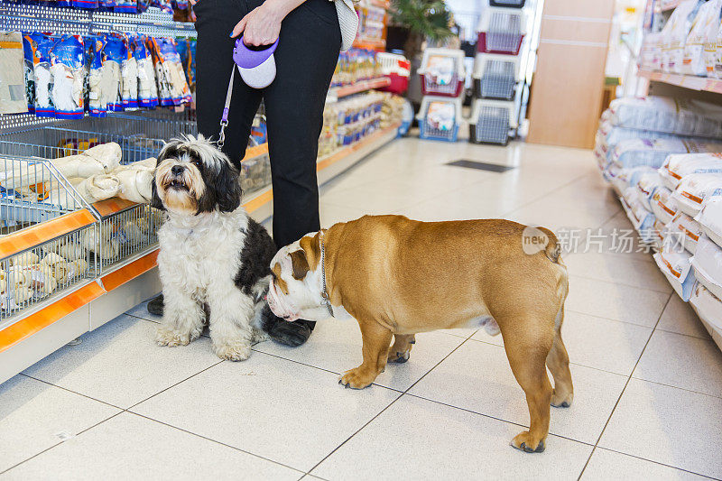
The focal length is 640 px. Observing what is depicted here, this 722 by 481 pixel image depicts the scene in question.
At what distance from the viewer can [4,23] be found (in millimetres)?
2566

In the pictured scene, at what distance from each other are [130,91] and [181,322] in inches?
41.8

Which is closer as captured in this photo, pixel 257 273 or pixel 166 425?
pixel 166 425

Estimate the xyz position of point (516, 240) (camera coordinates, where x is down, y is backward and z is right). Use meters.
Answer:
(0.00, -1.69, 0.41)

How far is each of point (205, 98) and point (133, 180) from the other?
0.38 m

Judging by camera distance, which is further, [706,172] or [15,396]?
[706,172]

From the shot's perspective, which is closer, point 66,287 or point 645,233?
point 66,287

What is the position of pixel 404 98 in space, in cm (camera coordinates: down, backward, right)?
(-183, -831, 57)

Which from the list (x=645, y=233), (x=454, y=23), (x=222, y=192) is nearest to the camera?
(x=222, y=192)

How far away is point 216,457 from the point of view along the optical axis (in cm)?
160

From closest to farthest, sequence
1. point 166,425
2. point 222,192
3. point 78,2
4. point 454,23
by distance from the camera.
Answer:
1. point 166,425
2. point 222,192
3. point 78,2
4. point 454,23

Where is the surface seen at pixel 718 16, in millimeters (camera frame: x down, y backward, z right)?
(-1002, -2879, 1602)

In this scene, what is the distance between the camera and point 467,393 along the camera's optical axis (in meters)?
2.06

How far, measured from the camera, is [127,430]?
5.58ft

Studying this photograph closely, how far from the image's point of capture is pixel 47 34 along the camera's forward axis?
2475 millimetres

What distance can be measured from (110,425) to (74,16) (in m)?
2.01

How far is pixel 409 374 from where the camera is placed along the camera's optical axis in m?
2.17

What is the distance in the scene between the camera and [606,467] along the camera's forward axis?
1.69m

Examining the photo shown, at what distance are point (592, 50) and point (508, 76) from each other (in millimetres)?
1303

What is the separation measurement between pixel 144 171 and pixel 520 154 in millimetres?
5656

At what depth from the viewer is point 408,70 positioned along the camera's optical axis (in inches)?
319

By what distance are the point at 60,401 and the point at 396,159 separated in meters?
4.92

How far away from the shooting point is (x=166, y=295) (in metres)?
2.26
